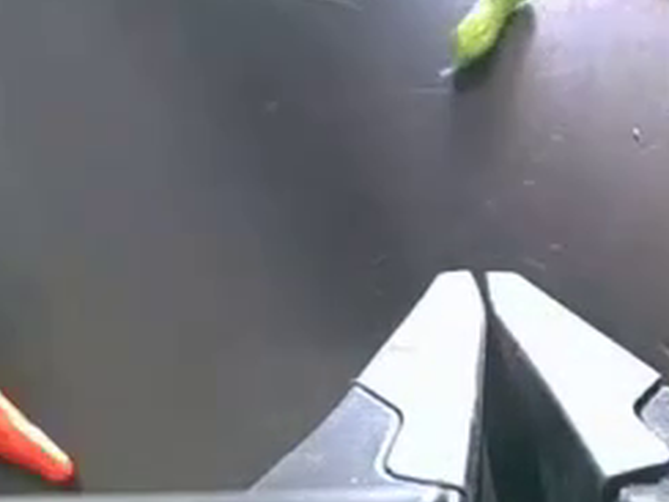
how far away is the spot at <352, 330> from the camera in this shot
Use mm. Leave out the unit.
260
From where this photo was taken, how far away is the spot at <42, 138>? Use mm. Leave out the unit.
326
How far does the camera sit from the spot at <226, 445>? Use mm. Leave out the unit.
242
